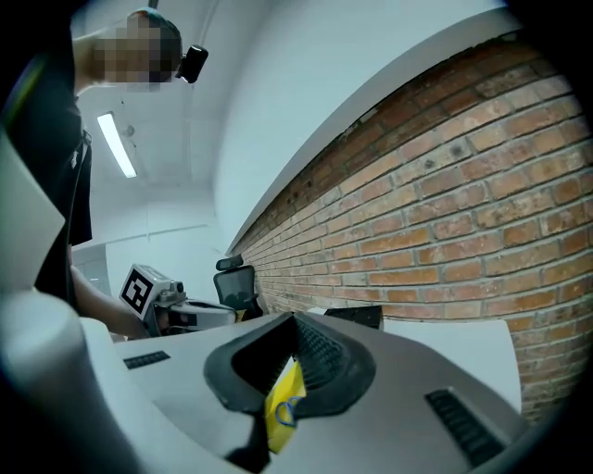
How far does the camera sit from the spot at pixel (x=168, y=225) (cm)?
215.6cm
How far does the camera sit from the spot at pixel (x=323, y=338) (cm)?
7.3cm
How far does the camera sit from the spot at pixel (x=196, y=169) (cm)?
225.8cm
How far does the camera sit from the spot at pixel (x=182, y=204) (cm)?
238.0cm
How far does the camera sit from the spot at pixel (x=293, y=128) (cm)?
44.9cm
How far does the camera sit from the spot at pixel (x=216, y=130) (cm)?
159.1cm
